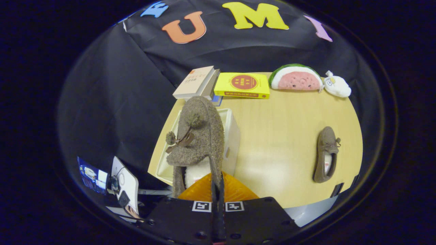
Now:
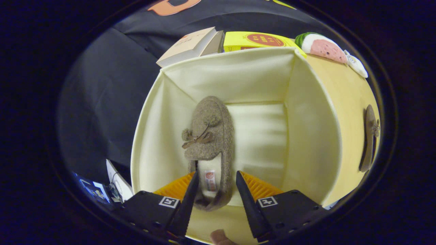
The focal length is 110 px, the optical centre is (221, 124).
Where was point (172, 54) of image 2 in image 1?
[183, 92]
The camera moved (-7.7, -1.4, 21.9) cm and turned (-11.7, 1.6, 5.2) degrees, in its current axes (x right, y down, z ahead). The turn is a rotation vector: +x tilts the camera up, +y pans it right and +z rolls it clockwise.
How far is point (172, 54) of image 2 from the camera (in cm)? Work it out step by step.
Same point in image 1: (183, 92)
Lens distortion: too large to triangulate
Estimated depth: about 24.9 cm
